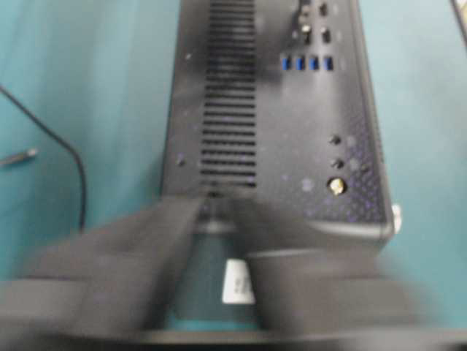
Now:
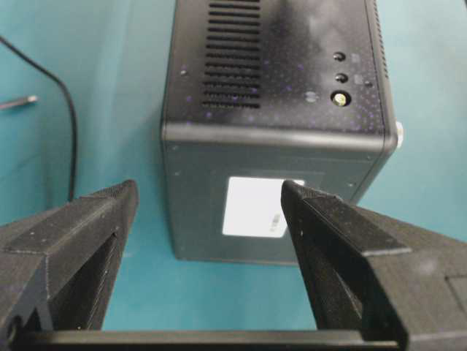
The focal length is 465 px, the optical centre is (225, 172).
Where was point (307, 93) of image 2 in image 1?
[303, 182]
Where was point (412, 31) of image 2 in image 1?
[410, 73]
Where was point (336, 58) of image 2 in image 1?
[332, 142]
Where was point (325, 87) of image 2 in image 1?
[320, 174]
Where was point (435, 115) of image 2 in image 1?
[434, 160]
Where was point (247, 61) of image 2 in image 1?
[243, 148]
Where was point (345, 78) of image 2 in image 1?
[341, 164]
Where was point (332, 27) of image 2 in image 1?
[327, 109]
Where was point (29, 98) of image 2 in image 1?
[29, 152]
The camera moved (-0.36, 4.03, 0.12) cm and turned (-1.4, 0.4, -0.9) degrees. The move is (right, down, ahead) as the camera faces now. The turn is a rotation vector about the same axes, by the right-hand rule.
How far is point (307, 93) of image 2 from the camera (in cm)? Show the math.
In image 1: (303, 182)
Lens distortion: small
With the camera's turn undone = (303, 182) rotated by (1.4, -0.4, 0.9) degrees = (300, 172)
Shift in y = 172 - 93 = 79 px
Pixels from centre = 172 - 172 = 0 px
Depth = (focal length · move down - pixels from centre · move ahead) / shift = (465 · 4.03 - 0 · 0.12) / 79 = (1873.95 - 0) / 79 = 1873.95 / 79 = 23.7 cm
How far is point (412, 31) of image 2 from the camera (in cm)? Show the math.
In image 1: (410, 73)
Lens distortion: small
With the camera's turn undone = (410, 73) rotated by (1.4, -0.4, 0.9) degrees = (409, 64)
Shift in y = 64 - 31 = 33 px
Pixels from centre = 64 - 172 = -108 px
Depth = (focal length · move down - pixels from centre · move ahead) / shift = (465 · 4.03 - (-108) · 0.12) / 33 = (1873.95 - (-12.96)) / 33 = 1886.91 / 33 = 57.2 cm
